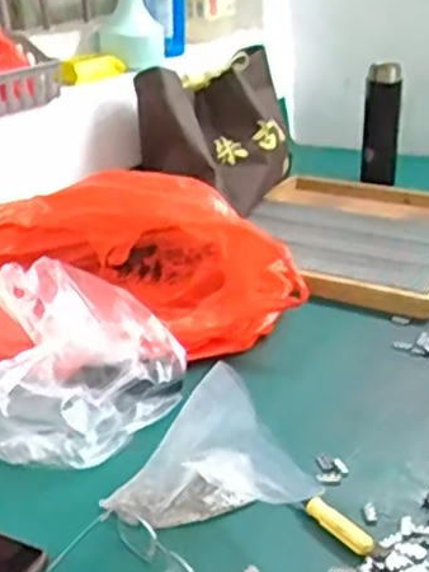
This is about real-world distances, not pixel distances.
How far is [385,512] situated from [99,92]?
2.558 feet

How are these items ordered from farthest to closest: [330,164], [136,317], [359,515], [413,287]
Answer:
[330,164]
[413,287]
[136,317]
[359,515]

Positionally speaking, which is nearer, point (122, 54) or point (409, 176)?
point (122, 54)

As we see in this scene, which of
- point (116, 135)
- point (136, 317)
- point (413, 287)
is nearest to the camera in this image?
point (136, 317)

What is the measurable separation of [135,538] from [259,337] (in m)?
0.349

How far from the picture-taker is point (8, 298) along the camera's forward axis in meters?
0.889

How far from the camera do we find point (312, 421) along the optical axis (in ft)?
2.567

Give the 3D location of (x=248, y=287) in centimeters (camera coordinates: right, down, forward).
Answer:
(4.1, 0.3, 100.3)

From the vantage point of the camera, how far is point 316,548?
0.635m

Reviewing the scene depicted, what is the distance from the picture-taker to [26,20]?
134.1 centimetres

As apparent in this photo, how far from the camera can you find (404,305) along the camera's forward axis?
0.995m

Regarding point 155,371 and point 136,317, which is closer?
point 155,371

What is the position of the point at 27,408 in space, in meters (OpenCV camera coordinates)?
(-0.176, 0.116, 0.772)

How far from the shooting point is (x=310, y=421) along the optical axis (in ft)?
2.571

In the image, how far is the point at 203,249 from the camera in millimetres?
1100

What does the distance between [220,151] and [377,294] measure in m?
0.373

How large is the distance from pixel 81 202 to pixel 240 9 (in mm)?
676

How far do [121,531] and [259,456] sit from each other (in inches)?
5.17

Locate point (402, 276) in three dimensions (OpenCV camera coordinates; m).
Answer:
(0.236, -0.012, 1.025)

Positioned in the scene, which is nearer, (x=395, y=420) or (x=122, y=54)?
(x=395, y=420)

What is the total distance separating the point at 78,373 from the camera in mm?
831

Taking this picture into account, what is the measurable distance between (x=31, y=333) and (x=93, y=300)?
3.42 inches

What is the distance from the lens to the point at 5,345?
2.971ft
